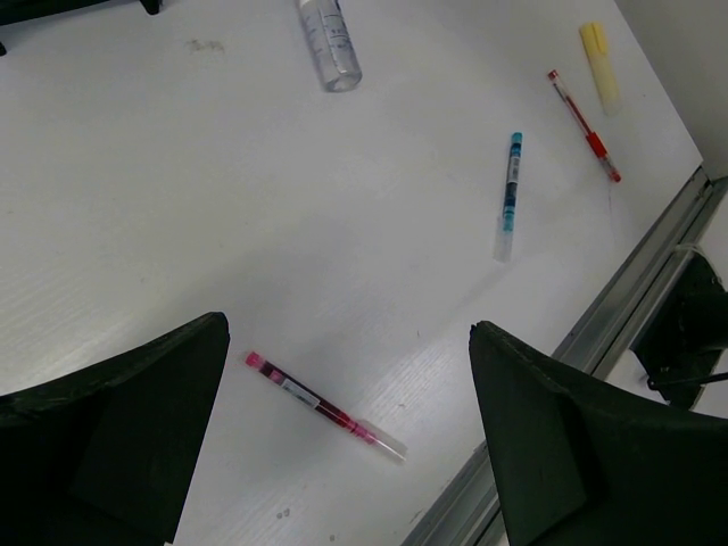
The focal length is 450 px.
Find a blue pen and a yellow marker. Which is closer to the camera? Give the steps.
Blue pen: pixel (506, 222), depth ≈ 42.8 cm
Yellow marker: pixel (593, 33), depth ≈ 54.0 cm
Comparison: 42.8 < 54.0
Closer: blue pen
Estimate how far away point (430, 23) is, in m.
0.44
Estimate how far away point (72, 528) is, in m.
0.08
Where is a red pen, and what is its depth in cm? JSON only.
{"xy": [593, 137], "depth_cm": 51.2}
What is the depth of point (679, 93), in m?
0.65
